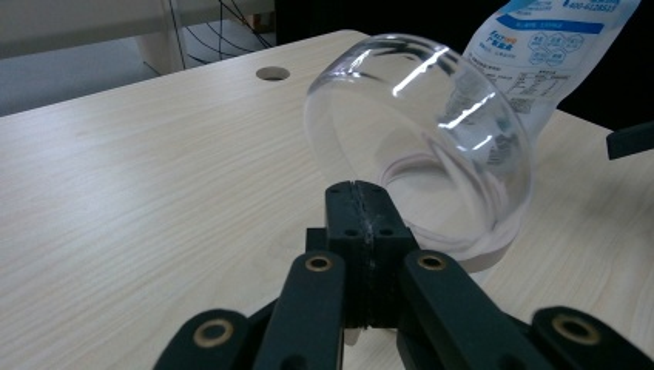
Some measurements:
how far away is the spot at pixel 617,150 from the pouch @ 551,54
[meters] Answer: about 0.117 meters
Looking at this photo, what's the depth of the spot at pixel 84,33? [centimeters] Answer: about 116.8 centimeters
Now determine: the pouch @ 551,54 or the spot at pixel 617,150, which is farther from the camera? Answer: the spot at pixel 617,150
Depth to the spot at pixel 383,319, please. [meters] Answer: about 0.085 meters
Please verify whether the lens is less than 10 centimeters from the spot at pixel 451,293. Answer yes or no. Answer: yes
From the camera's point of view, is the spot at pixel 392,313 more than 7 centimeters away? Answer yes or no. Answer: yes
